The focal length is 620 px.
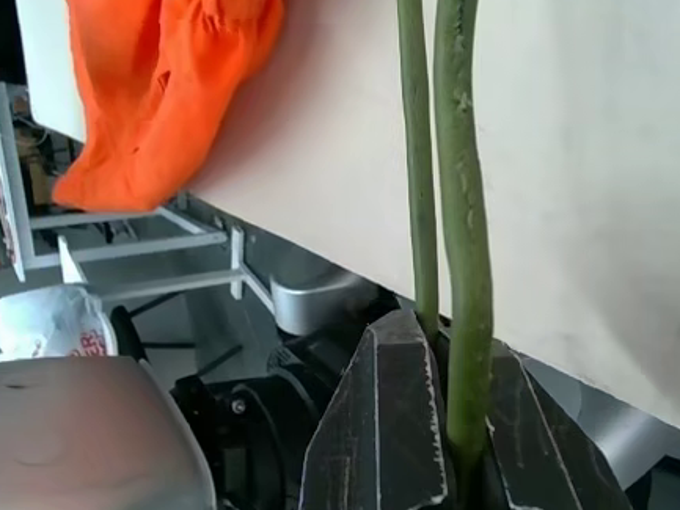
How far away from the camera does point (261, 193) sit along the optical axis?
0.763ft

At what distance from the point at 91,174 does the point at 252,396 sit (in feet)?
0.49

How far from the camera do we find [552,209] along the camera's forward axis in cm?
12.4

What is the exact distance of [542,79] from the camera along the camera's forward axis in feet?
0.40

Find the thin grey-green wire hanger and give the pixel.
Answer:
(460, 159)

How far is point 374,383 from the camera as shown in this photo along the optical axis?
2.72 inches

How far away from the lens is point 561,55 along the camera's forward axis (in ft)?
0.39

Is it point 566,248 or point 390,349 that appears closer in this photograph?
point 390,349

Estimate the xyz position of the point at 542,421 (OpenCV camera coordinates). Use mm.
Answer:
(21, 18, 63)

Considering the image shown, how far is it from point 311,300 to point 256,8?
0.30 meters

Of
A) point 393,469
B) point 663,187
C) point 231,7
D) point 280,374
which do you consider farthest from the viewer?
point 280,374

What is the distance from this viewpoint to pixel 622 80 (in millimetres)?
108

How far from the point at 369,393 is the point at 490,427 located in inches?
0.54

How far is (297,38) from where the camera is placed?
0.20 meters

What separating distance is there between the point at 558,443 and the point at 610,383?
0.07 m

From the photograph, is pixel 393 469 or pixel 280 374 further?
pixel 280 374

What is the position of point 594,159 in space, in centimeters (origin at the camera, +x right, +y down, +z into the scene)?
(4.8, -1.8, 11.4)

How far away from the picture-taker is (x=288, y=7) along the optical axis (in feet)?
0.65
